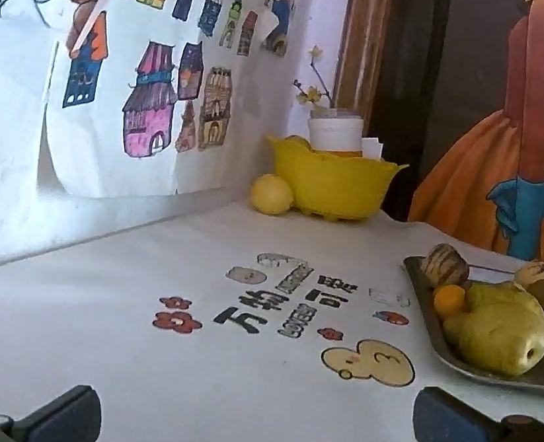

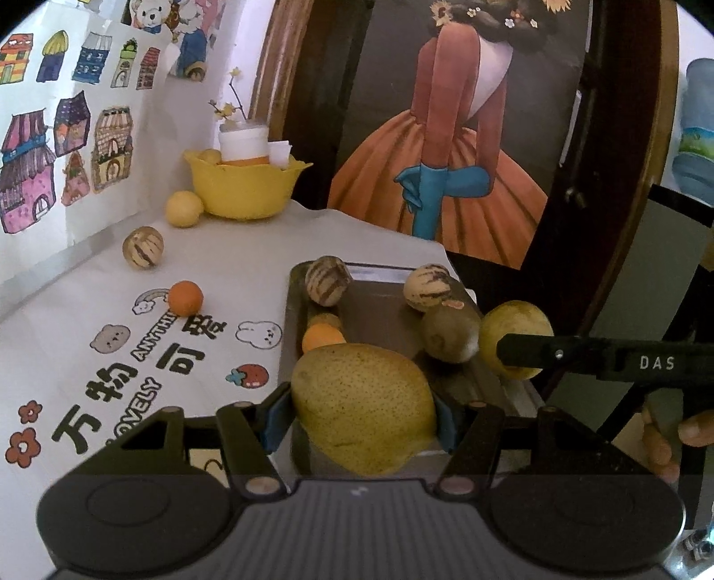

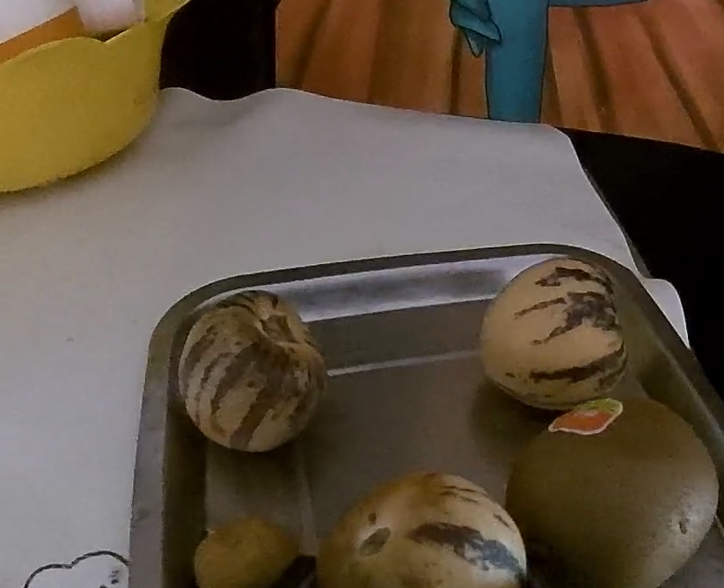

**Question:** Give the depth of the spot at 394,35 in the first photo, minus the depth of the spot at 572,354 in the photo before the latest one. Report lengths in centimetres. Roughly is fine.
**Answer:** 86 cm

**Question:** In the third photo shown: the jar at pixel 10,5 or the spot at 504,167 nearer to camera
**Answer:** the jar at pixel 10,5

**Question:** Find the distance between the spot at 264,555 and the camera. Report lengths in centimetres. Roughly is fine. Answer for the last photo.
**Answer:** 16 cm

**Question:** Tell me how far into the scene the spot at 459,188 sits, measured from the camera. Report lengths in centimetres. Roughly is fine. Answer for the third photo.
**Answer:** 39 cm

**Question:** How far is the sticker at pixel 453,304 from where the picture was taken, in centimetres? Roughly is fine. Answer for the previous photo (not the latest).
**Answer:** 28 cm

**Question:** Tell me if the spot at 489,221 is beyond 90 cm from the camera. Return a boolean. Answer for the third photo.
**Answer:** false

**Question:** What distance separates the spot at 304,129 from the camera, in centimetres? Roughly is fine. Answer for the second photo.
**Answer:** 75 cm

